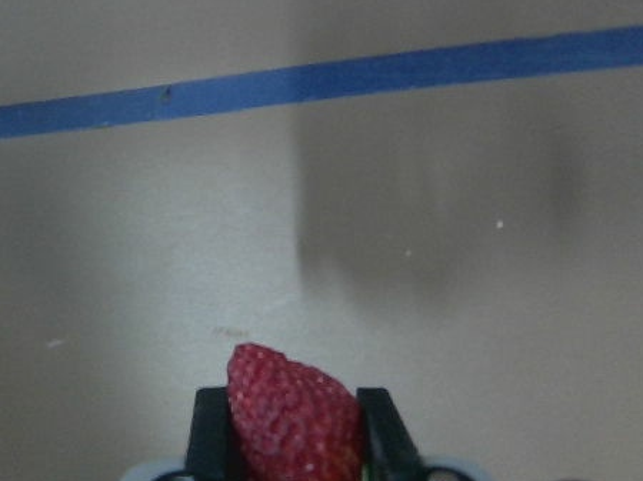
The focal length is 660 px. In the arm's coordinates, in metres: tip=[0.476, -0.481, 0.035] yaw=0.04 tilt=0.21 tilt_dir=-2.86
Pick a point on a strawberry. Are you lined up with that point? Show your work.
Strawberry: at (295, 417)
Going straight down, the gripper lands at: (292, 430)
Offset right in the picture ≈ 0.005 m
Offset up in the picture ≈ 0.016 m
Picture right, in the arm's axes = (cos(yaw), sin(yaw)) = (cos(0.04), sin(0.04)) = (0.999, 0.040)
Picture up, in the arm's axes = (-sin(yaw), cos(yaw)) = (-0.040, 0.999)
Move = offset right × picture right + offset up × picture up = 0.005 × (0.999, 0.040) + 0.016 × (-0.040, 0.999) = (0.004, 0.016) m
New position = tip + move = (0.476, -0.481) + (0.004, 0.016) = (0.480, -0.465) m
Distance to move = √(0.004² + 0.016²) = 0.016 m
Lined up (within 0.02 m)? 0.016 < 0.02, so yes
